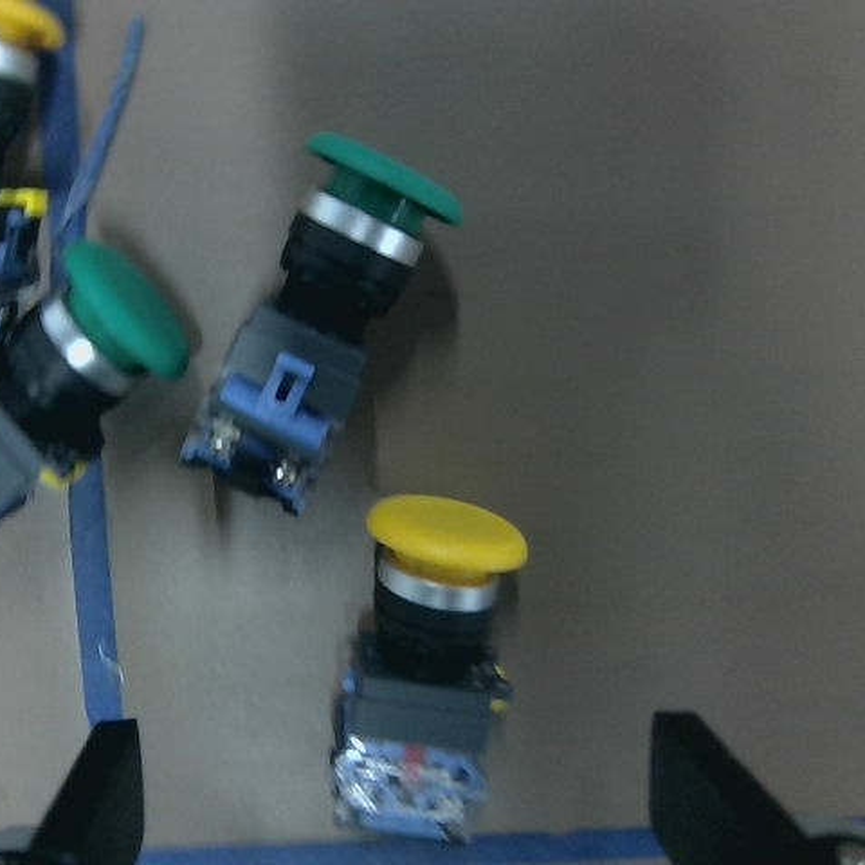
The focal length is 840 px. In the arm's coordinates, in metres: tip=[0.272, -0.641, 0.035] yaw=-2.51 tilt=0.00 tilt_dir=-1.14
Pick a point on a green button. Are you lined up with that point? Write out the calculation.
Green button: pixel (121, 310)
Going straight down, the gripper lands at: (378, 667)
Offset right in the image ≈ -0.054 m
Offset up in the image ≈ 0.083 m
Image right, in the arm's axes = (cos(yaw), sin(yaw)) = (cos(-2.51), sin(-2.51)) = (-0.807, -0.590)
Image up, in the arm's axes = (-sin(yaw), cos(yaw)) = (0.590, -0.807)
Move = offset right × image right + offset up × image up = -0.054 × (-0.807, -0.590) + 0.083 × (0.590, -0.807) = (0.093, -0.035) m
Target = tip + move = (0.272, -0.641) + (0.093, -0.035) = (0.365, -0.676) m
Distance to move = √(0.093² + (-0.035)²) = 0.099 m
Lined up (within 0.02 m)? 0.099 ≥ 0.02, so no
